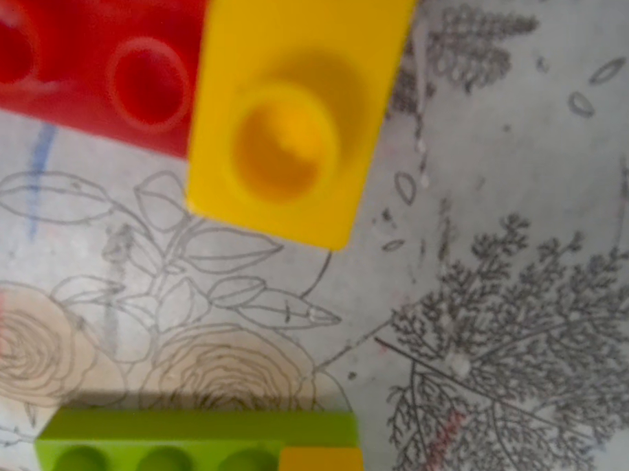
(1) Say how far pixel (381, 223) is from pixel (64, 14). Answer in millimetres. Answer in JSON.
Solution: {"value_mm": 53}
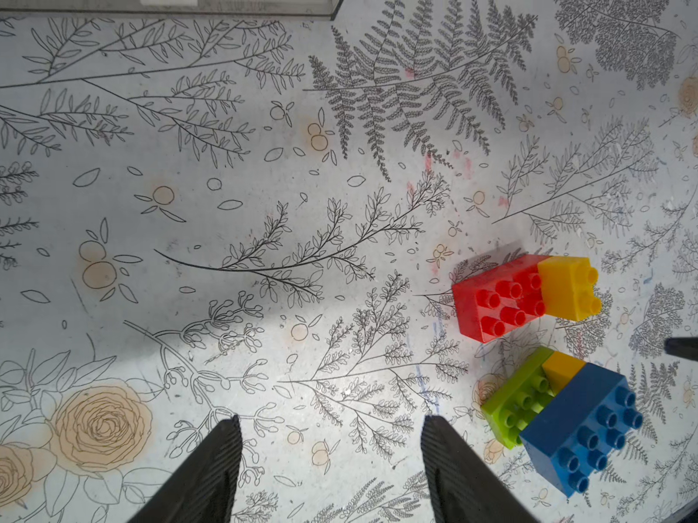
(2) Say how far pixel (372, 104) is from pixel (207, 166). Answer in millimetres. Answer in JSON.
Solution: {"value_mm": 92}
